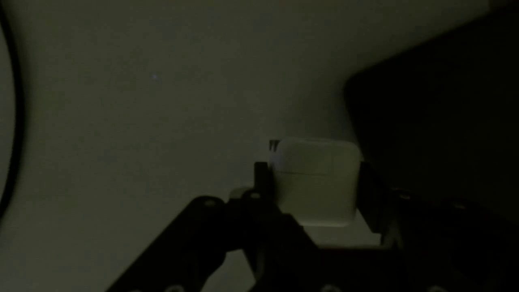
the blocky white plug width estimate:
4 cm
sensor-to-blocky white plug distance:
15 cm
